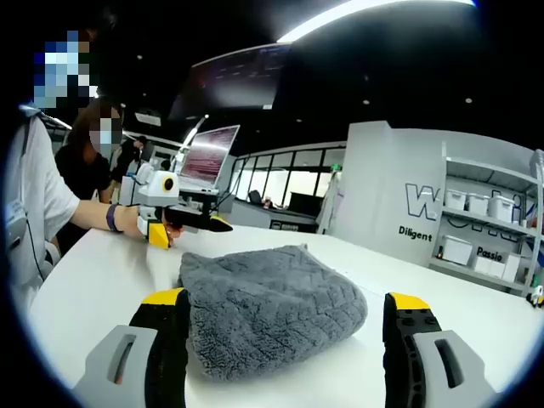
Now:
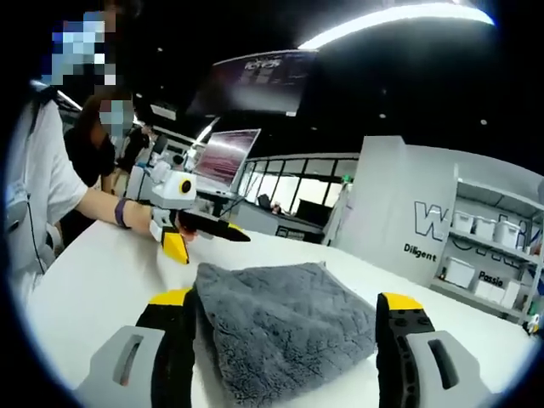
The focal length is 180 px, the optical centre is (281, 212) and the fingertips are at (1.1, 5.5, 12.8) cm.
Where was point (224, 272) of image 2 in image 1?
[206, 260]
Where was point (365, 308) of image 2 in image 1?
[343, 283]
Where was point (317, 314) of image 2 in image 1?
[291, 290]
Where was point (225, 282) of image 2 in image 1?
[207, 268]
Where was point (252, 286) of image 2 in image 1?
[232, 270]
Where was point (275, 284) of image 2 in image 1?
[254, 267]
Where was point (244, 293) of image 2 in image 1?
[222, 275]
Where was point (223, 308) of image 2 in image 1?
[198, 286]
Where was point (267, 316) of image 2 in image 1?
[238, 292]
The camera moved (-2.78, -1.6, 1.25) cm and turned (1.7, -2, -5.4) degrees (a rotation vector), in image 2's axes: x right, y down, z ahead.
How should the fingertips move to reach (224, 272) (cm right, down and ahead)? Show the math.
Match in image 1: (206, 260)
Lens distortion: too large to triangulate
Estimated depth ~ 20.9 cm
Right of the camera ~ -7.2 cm
Down from the camera ~ 7.6 cm
From the fingertips = (right, down, depth) - fingertips = (-7.2, 7.6, 20.9) - (1.1, 5.5, 12.8) = (-8.3, 2.1, 8.1) cm
Would closing now pinch that exact spot? no
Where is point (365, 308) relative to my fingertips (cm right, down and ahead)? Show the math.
Match in image 1: (343, 283)
Lens distortion: too large to triangulate
Estimated depth ~ 16.5 cm
Right of the camera ~ 9.4 cm
Down from the camera ~ 10.8 cm
From the fingertips = (right, down, depth) - fingertips = (9.4, 10.8, 16.5) - (1.1, 5.5, 12.8) = (8.3, 5.3, 3.7) cm
Would closing now pinch that exact spot? no
